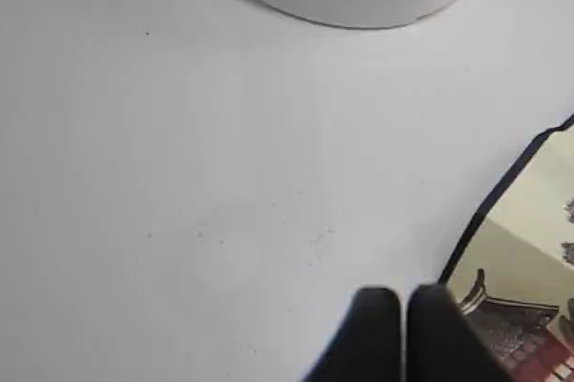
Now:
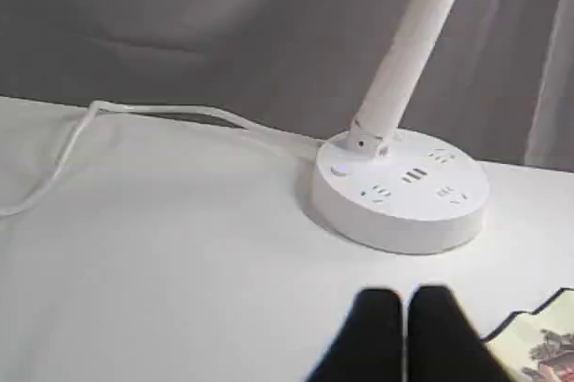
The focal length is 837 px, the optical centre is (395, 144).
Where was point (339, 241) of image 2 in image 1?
[242, 8]
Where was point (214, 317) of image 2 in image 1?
[12, 176]
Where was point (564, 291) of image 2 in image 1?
out of view
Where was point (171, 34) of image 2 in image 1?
out of view
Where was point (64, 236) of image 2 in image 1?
out of view
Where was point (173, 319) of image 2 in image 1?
out of view
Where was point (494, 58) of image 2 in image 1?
out of view
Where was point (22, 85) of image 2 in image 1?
out of view
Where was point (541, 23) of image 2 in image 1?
out of view
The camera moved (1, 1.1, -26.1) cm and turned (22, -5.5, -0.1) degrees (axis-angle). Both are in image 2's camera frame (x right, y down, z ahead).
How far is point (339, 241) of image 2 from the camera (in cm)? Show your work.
Match in image 1: (242, 8)
Lens distortion: small
Without the rotation = (242, 8) rotated by (-22, 5.5, 0.1) degrees = (323, 333)
Disparity in y = 333 - 241 = 92 px
Pixels from centre = 333 - 144 = 189 px
Depth = (focal length · move down - pixels from centre · move ahead) / disparity = (837 · 1.1 - 189 · (-26.1)) / 92 = (920.7 - (-4932.9)) / 92 = 5853.6 / 92 = 63.6 cm
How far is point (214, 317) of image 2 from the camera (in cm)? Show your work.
Match in image 1: (12, 176)
Lens distortion: small
Without the rotation = (12, 176) rotated by (-22, 5.5, 0.1) degrees = (76, 511)
Disparity in y = 511 - 317 = 194 px
Pixels from centre = 511 - 144 = 367 px
Depth = (focal length · move down - pixels from centre · move ahead) / disparity = (837 · 1.1 - 367 · (-26.1)) / 194 = (920.7 - (-9578.7)) / 194 = 10499.4 / 194 = 54.1 cm
